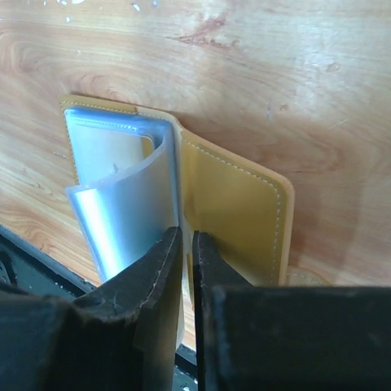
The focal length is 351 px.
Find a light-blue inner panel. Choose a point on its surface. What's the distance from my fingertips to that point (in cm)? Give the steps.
Where the fingertips would meet: at (186, 236), depth ~ 14.9 cm
Light-blue inner panel: at (120, 212), depth ~ 13.3 cm
Forward = object depth - fingertip depth = 13.3 - 14.9 = -1.6 cm
Right of the fingertips ~ -2.5 cm
Down from the fingertips ~ -1.1 cm
Straight-line distance = sqrt(forward**2 + right**2 + down**2) = sqrt((-1.6)**2 + (-2.5)**2 + (-1.1)**2) = 3.2 cm
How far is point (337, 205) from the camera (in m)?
0.134
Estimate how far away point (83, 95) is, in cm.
19.3
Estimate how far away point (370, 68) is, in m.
0.107
